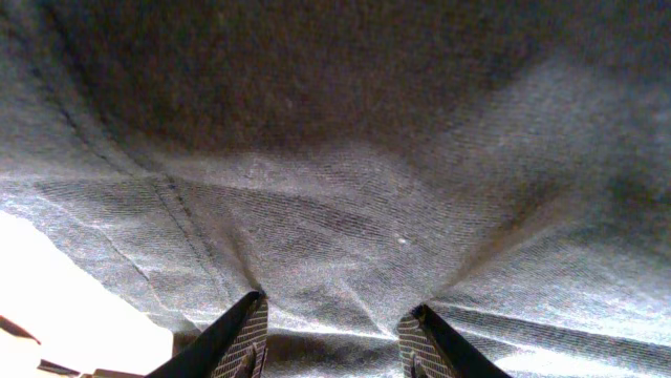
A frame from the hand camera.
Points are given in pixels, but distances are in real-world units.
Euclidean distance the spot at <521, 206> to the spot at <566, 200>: 7 millimeters
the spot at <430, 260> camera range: 80 millimeters
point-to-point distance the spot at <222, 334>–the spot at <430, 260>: 48 millimeters
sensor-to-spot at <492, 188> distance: 63 millimeters
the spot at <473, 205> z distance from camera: 66 millimeters
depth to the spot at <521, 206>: 65 millimeters
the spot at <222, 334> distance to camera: 68 millimeters
